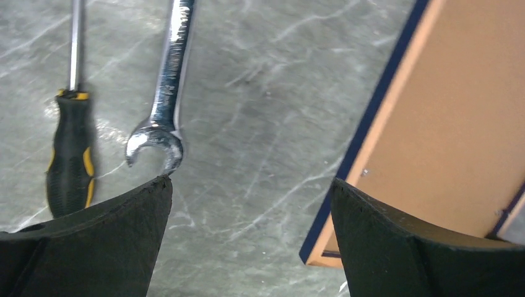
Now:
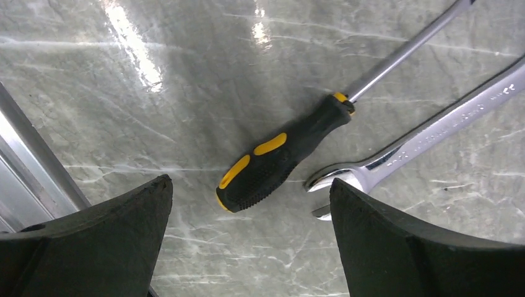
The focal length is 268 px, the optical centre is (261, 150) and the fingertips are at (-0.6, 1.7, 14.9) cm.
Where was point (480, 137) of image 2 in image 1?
[225, 26]
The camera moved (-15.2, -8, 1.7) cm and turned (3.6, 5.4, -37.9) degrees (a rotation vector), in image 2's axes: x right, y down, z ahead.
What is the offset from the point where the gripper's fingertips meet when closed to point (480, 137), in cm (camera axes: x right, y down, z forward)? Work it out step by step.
Same point in image 1: (225, 26)
Lens distortion: small
Corrected for the turn = (225, 26) rotated by (-3.6, -5.4, 37.9) degrees = (279, 41)
Shift in x = 279 - 480 = -201 px
Pixels from centre = 279 - 261 = 18 px
Depth = (focal length · move right - pixels from centre · move ahead) / shift = (268 · (-15.2) - 18 · 1.7) / (-201) = (-4073.6 - 30.6) / (-201) = -4104.2 / (-201) = 20.4 cm
Right of the camera ≈ 16.9 cm
Down from the camera ≈ -1.0 cm
Offset = (right, down, depth) - fingertips = (16.9, -1.0, 20.4) - (-0.6, 1.7, 14.9) = (17.5, -2.7, 5.5) cm
Would the fingertips close on that exact spot? no
